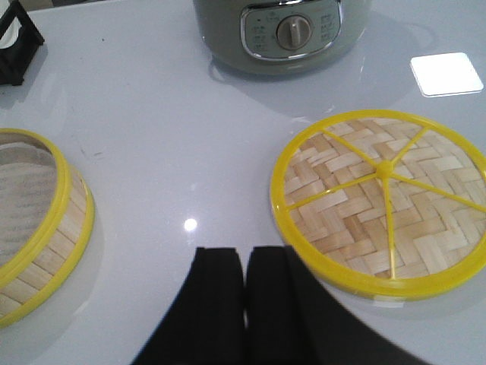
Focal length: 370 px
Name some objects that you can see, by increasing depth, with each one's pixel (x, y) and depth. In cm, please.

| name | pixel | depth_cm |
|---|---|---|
| yellow bamboo steamer lid | [377, 204] | 34.8 |
| bamboo steamer basket | [47, 208] | 39.9 |
| black plastic stand | [15, 59] | 60.0 |

